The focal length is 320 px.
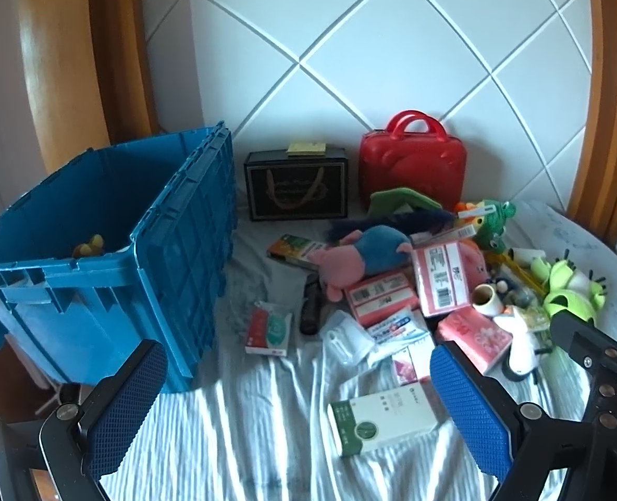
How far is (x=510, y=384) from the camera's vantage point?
17.01 inches

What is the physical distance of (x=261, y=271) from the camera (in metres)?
0.72

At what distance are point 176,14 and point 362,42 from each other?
550mm

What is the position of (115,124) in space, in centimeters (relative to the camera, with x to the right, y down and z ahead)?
(-55.9, -36.7, 76.2)

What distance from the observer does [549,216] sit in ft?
2.94

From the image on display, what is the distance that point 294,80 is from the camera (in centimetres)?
82.7

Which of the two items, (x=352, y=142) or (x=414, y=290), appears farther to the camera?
(x=352, y=142)

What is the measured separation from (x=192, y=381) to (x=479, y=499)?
18.96 inches

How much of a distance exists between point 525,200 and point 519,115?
32.4cm

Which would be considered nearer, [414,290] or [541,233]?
[414,290]

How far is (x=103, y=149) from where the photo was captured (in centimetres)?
72.6

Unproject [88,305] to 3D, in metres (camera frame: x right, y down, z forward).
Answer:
(-0.261, 0.066, 0.315)

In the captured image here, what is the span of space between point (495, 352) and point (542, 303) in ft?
0.77

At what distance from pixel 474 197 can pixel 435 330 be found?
67.6 centimetres

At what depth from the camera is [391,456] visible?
0.36 meters

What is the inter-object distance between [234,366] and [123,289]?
10.69 inches

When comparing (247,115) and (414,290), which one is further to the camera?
(247,115)

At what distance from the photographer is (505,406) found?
0.229 feet

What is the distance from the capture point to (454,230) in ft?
1.98

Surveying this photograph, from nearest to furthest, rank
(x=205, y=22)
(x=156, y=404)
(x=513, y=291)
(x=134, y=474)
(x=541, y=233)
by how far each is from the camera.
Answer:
1. (x=134, y=474)
2. (x=156, y=404)
3. (x=513, y=291)
4. (x=205, y=22)
5. (x=541, y=233)

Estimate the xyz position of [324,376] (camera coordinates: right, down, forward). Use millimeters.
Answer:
(27, 199, 482)

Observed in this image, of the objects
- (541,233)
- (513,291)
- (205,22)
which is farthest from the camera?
(541,233)

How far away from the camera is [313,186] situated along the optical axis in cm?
85.8
